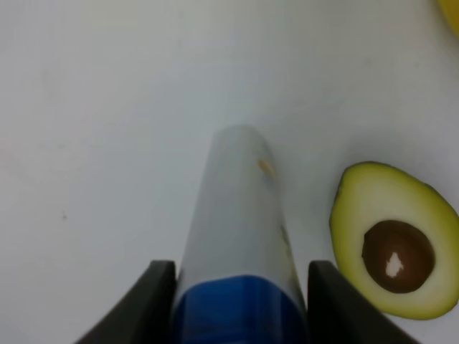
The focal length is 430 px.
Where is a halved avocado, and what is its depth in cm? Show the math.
Position in the image: (390, 241)
Endpoints: (394, 168), (394, 314)
Size in pixels = 314 − 168 = 146 px
Physical size ≈ 7.8 cm
Depth = focal length × physical size / size in pixels = 430 × 7.8 / 146 = 23.0 cm
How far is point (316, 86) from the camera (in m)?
0.239
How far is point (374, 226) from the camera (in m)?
0.220
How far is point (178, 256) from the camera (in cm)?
27.1
